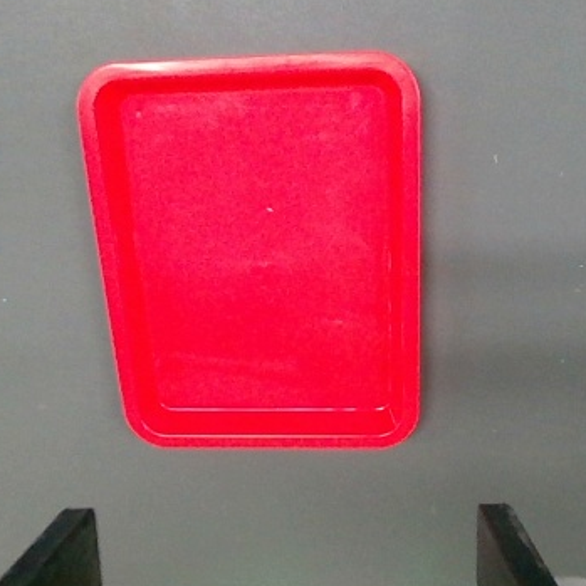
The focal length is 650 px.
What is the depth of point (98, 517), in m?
0.661
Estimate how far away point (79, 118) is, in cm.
51.0
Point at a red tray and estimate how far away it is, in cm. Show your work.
Position in the image: (252, 182)
Opposite edges: (249, 57), (249, 445)
Size in the image = 445 − 57 = 388 px
Real size ≈ 33.2 cm
Depth = focal length × real size ÷ size in the image = 650 × 33.2 ÷ 388 = 55.6 cm
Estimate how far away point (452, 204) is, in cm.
53.3
